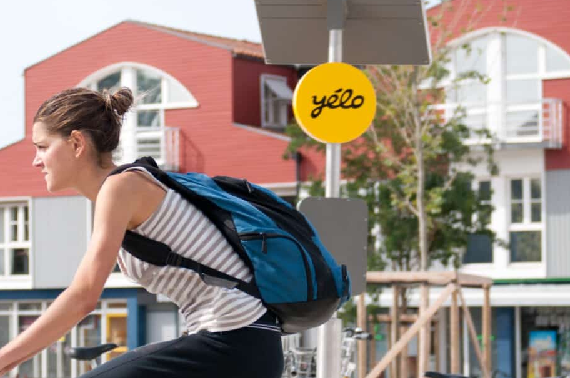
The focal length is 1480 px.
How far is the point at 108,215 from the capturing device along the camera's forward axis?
3855 millimetres

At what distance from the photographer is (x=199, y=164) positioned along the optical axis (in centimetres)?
4215

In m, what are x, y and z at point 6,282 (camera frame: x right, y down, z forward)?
(-8.58, 2.89, 45.23)

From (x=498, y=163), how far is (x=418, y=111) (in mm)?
15312

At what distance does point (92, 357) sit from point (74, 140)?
419 centimetres

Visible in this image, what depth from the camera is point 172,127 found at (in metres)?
43.1

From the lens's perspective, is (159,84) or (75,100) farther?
(159,84)

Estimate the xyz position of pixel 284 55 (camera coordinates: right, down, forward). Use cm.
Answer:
(0, -68, 759)

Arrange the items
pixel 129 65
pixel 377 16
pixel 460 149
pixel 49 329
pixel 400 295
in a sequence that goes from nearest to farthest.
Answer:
pixel 49 329 < pixel 377 16 < pixel 400 295 < pixel 460 149 < pixel 129 65

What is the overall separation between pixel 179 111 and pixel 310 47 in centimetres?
3604

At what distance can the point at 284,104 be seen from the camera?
4442 centimetres

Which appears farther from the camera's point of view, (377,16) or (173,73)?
(173,73)

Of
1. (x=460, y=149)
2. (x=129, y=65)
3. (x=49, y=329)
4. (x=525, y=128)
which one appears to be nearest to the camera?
(x=49, y=329)

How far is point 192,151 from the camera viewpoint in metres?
42.7

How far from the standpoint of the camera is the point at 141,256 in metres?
4.00

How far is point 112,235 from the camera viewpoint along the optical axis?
12.7 ft

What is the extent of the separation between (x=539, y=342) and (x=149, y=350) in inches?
1342

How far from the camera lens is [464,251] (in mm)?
31271

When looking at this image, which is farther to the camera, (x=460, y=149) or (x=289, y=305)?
(x=460, y=149)

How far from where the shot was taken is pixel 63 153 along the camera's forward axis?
4.12 m

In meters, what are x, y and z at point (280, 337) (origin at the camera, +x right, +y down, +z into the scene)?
(-0.01, 0.40, 4.00)

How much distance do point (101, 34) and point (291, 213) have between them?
4156 cm

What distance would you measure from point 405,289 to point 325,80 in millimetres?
11104
